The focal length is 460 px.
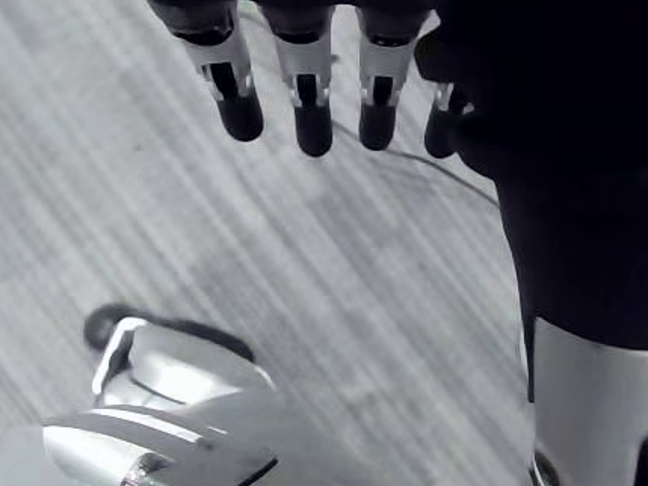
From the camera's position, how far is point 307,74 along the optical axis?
0.154 metres

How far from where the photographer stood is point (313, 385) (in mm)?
590

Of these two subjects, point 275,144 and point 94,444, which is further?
point 275,144

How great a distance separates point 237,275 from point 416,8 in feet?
1.730

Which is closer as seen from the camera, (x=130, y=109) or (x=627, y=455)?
(x=627, y=455)

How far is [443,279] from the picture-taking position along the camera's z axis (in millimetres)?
653

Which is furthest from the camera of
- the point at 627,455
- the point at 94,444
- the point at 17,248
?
the point at 17,248

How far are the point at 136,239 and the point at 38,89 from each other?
218 mm

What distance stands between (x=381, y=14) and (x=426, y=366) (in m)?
0.574

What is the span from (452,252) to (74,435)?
0.548 metres

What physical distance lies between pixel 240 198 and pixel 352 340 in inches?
9.45

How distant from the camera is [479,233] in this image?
67.9cm

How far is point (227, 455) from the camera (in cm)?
21.3

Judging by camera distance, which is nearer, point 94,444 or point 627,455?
point 627,455

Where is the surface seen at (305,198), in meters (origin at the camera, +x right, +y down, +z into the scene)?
(-0.023, -0.061, 0.628)

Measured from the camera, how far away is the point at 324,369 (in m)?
0.596

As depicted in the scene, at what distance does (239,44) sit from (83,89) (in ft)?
1.773

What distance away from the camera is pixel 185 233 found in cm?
58.6

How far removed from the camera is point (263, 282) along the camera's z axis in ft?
1.962

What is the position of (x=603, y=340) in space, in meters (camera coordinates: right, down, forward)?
(0.049, 0.017, 0.079)

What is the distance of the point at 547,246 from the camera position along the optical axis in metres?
0.075

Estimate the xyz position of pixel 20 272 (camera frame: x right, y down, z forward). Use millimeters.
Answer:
(-346, 34, 543)

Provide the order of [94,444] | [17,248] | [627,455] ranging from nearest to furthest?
[627,455] → [94,444] → [17,248]
